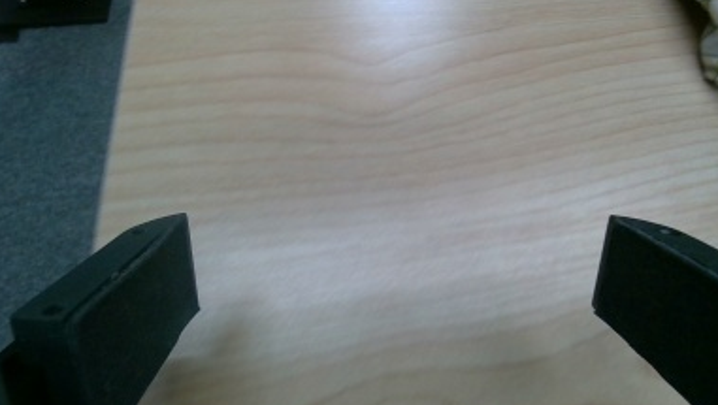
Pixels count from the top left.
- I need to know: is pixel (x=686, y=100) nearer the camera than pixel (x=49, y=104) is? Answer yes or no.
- yes
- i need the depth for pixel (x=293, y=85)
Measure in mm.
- about 150 millimetres
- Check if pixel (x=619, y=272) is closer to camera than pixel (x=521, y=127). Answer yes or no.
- yes
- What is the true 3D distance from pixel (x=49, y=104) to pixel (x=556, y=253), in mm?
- about 1194 millimetres
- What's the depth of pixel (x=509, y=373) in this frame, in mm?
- about 105 millimetres
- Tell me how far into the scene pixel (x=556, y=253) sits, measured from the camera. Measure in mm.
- about 122 millimetres
